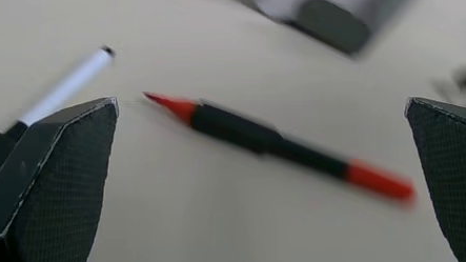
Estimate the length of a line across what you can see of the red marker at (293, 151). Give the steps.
Real span ≈ 14.0 cm
Edge pixels: (146, 96), (412, 196)
Apparent span = √((412 - 146)² + (196 - 96)²) = 284 px
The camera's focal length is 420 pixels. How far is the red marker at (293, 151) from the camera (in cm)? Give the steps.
Depth = focal length × real span / apparent span = 420 × 14.0 / 284 = 20.7 cm
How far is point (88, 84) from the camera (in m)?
0.23
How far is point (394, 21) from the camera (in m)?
0.33
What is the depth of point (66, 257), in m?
0.07
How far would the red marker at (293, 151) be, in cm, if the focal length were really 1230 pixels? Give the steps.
Depth = focal length × real span / apparent span = 1230 × 14.0 / 284 = 60.6 cm
